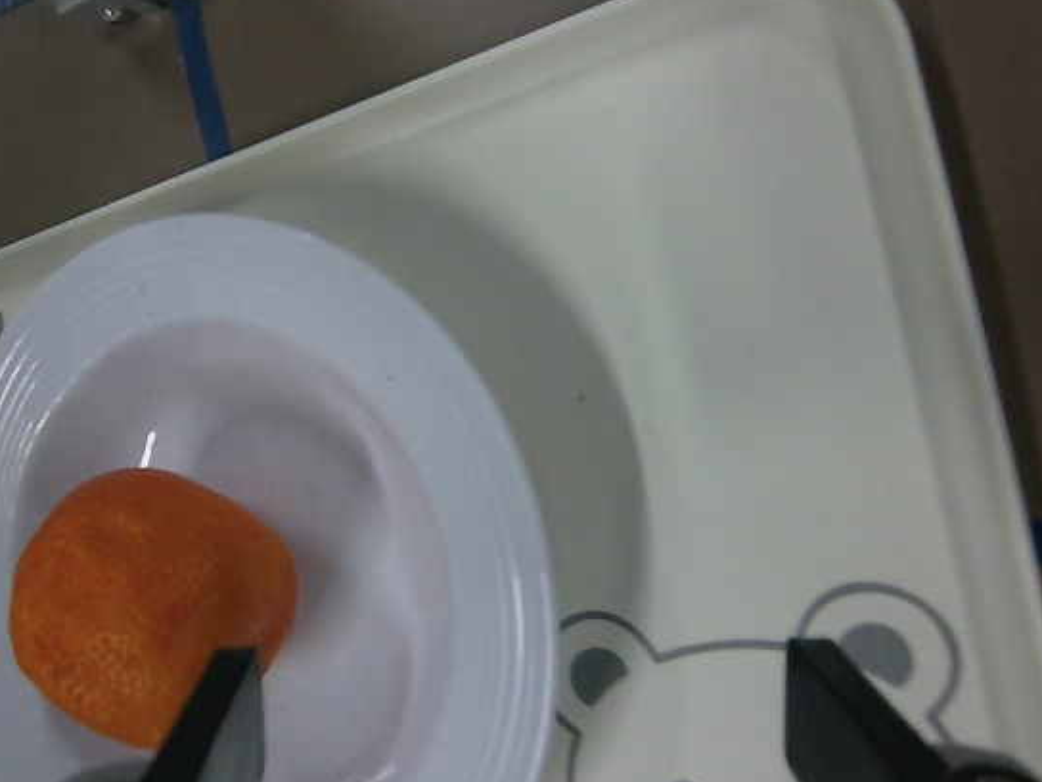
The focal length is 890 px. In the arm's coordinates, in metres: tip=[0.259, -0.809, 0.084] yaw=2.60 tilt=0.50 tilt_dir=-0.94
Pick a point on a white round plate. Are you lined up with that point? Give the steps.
White round plate: at (225, 351)
Going straight down, the gripper lands at: (640, 582)
Error right in the image ≈ -0.119 m
Error up in the image ≈ 0.065 m
Image right, in the arm's axes = (cos(yaw), sin(yaw)) = (cos(2.60), sin(2.60)) = (-0.857, 0.516)
Image up, in the arm's axes = (-sin(yaw), cos(yaw)) = (-0.516, -0.857)
Move = error right × image right + error up × image up = -0.119 × (-0.857, 0.516) + 0.065 × (-0.516, -0.857) = (0.068, -0.117) m
Goal = tip + move = (0.259, -0.809) + (0.068, -0.117) = (0.327, -0.926) m
Distance to move = √(0.068² + (-0.117)²) = 0.135 m
Lined up (within 0.02 m)? 0.135 ≥ 0.02, so no
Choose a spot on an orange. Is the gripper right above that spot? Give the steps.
Orange: at (148, 574)
Going straight down, the gripper lands at: (640, 582)
Error right in the image ≈ -0.111 m
Error up in the image ≈ 0.006 m
Image right, in the arm's axes = (cos(yaw), sin(yaw)) = (cos(2.60), sin(2.60)) = (-0.857, 0.516)
Image up, in the arm's axes = (-sin(yaw), cos(yaw)) = (-0.516, -0.857)
Move = error right × image right + error up × image up = -0.111 × (-0.857, 0.516) + 0.006 × (-0.516, -0.857) = (0.092, -0.062) m
Goal = tip + move = (0.259, -0.809) + (0.092, -0.062) = (0.351, -0.871) m
Distance to move = √(0.092² + (-0.062)²) = 0.111 m
Lined up (within 0.02 m)? 0.111 ≥ 0.02, so no
